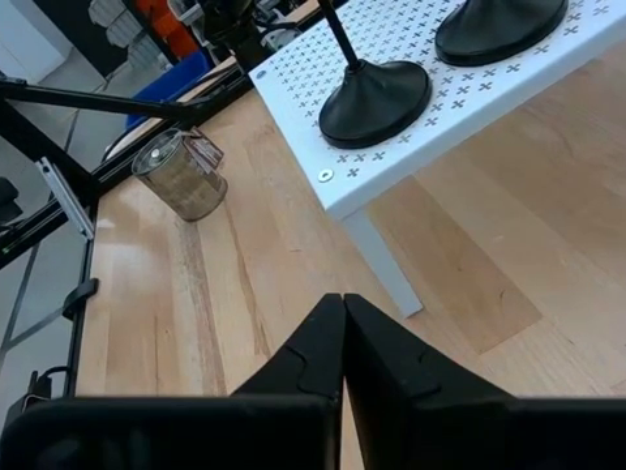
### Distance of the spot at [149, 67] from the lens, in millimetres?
2566 millimetres.

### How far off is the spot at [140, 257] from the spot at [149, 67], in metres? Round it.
2.42 metres.

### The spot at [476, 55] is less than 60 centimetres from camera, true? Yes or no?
Yes.

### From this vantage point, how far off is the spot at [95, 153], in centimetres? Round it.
309 centimetres.

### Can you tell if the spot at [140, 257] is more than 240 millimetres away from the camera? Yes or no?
Yes.

